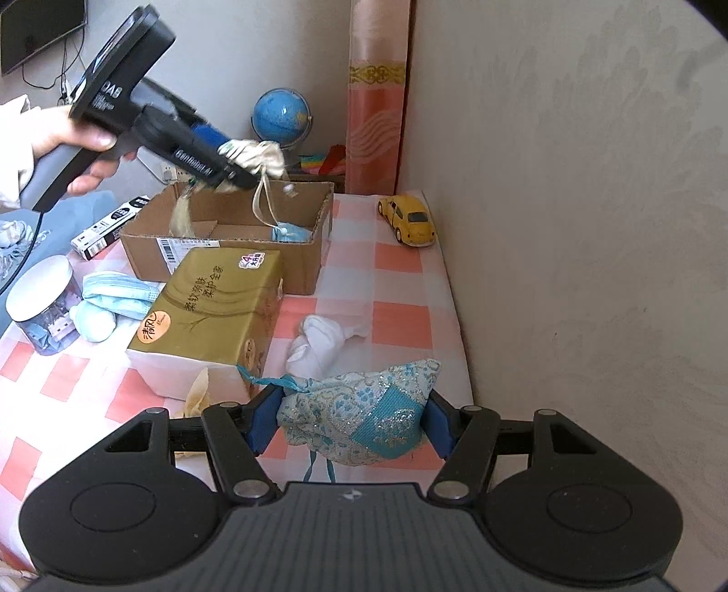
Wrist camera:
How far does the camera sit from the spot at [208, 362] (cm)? The spot at [208, 362] has a depth from the camera of 20.8cm.
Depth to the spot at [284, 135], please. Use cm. Seen from the camera, the spot at [284, 135] lies at a depth of 100.5cm.
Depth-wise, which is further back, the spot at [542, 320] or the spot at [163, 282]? Given the spot at [542, 320] and the spot at [163, 282], the farther one from the lens is the spot at [163, 282].
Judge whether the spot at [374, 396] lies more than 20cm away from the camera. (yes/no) no
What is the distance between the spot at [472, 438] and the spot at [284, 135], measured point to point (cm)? The segment joining the spot at [472, 438] and the spot at [284, 135] has a length of 114.5cm.
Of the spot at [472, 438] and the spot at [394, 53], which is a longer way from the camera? Seen from the camera, of the spot at [472, 438] and the spot at [394, 53] the further one is the spot at [394, 53].
